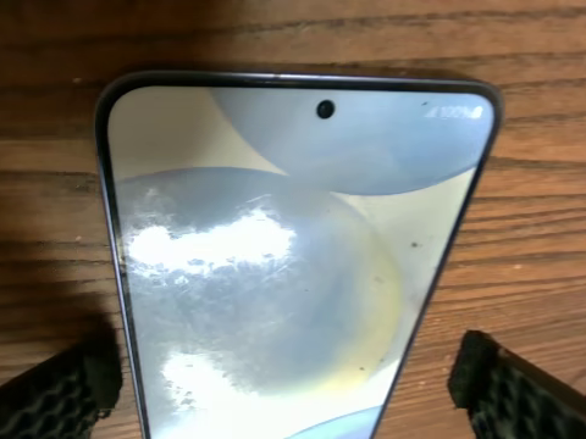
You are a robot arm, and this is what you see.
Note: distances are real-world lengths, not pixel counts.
The segment joining the spot at pixel 502,176 and the spot at pixel 79,150 has a length of 9.3 centimetres.
The spot at pixel 502,176 lies at roughly 9.8 centimetres from the camera.
The distance separating the spot at pixel 59,396 and the spot at pixel 521,67 is roughly 11.3 centimetres.
From where the picture was taken, the spot at pixel 59,396 is about 7.3 centimetres away.
The spot at pixel 79,150 has a depth from the camera of 6.6 centimetres.
Straight-line distance, the spot at pixel 380,306 to the spot at pixel 402,118: 5.1 centimetres.
In camera coordinates, the spot at pixel 521,67 has a depth of 8.2 centimetres.
